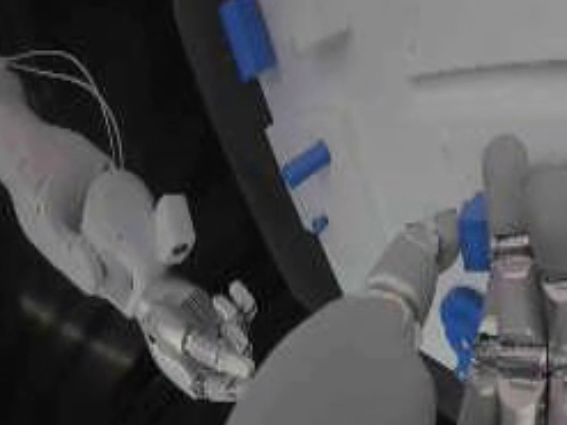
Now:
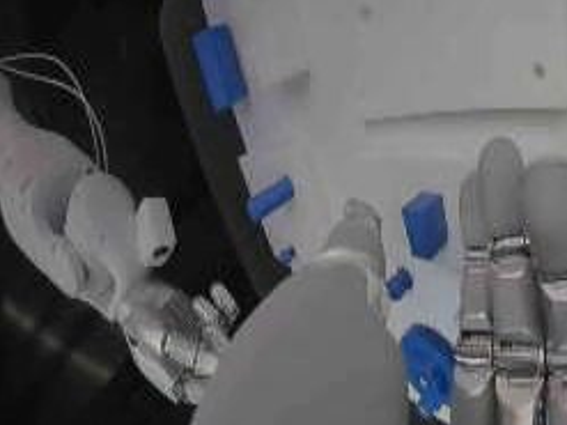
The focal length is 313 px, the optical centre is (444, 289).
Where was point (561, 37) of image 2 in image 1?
out of view
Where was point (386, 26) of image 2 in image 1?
out of view
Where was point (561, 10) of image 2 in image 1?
out of view
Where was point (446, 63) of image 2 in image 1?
[505, 16]
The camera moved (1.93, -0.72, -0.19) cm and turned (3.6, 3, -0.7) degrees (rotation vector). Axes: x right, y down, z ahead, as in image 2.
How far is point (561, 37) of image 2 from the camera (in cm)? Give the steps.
Same point in image 1: out of view, so can't triangulate
Depth by eye ≈ 8.8 cm
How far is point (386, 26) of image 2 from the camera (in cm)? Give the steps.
Same point in image 1: out of view, so can't triangulate
Depth by eye ≈ 12.1 cm
